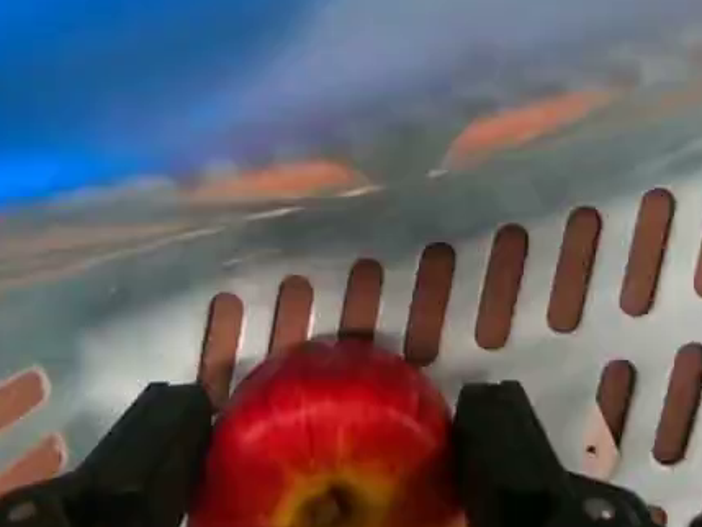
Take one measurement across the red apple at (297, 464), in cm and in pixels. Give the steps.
True size ≈ 5.1 cm
Opposite edges: (205, 464), (452, 464)
Apparent size = 452 - 205 = 247 px
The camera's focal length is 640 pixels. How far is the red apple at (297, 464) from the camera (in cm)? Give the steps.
Distance from the camera = focal length * true size / apparent size = 640 * 5.1 / 247 = 13.2 cm
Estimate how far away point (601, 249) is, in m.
0.185
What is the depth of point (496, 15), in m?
0.181
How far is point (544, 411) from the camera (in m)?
0.189
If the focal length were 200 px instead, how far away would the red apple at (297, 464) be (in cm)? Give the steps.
Distance from the camera = focal length * true size / apparent size = 200 * 5.1 / 247 = 4.1 cm
